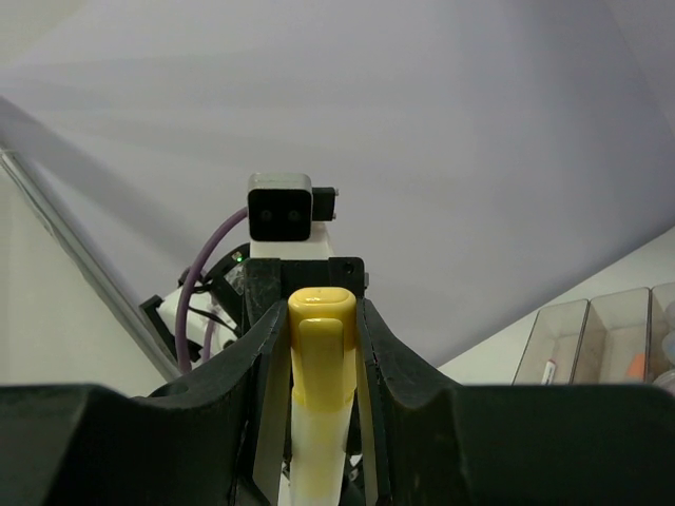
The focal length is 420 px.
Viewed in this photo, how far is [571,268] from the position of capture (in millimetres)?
796

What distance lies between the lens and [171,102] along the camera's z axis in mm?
735

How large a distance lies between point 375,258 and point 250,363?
2.345ft

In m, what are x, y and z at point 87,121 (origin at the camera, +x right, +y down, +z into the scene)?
(-0.455, -0.242, 0.744)

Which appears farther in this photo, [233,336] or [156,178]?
[156,178]

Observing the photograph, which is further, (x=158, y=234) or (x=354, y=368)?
(x=158, y=234)

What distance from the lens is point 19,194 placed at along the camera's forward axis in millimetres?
762

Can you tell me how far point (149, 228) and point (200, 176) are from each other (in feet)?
0.47

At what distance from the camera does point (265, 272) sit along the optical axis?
24.9 centimetres

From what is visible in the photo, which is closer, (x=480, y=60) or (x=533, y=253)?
(x=480, y=60)

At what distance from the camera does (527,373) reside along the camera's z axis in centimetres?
57.1

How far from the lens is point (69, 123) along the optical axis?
2.444 feet

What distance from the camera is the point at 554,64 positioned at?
71.6 centimetres

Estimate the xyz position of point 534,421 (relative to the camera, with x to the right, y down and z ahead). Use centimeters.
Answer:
(1.5, 1.3, 3.2)

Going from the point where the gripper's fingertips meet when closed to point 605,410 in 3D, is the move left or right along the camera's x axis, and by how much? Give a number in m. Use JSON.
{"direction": "right", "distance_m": 0.026}

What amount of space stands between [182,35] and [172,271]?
16.61 inches

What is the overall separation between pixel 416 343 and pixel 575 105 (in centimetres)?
52.4

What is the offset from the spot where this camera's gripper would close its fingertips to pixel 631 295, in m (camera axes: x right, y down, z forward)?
(0.416, 0.037, 0.432)

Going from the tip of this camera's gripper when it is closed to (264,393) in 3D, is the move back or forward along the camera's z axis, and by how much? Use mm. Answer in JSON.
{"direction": "back", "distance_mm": 63}

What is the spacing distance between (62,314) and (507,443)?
96.6cm

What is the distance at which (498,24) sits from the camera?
2.309 ft

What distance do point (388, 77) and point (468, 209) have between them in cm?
27.7

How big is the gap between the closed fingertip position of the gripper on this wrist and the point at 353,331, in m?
0.02

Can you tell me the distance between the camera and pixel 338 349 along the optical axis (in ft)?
0.44

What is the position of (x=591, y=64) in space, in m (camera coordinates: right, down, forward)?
(0.437, -0.332, 0.715)

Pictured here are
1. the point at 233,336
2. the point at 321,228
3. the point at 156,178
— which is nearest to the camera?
the point at 321,228

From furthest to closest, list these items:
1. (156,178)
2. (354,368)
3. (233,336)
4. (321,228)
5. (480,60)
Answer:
(156,178)
(480,60)
(233,336)
(321,228)
(354,368)
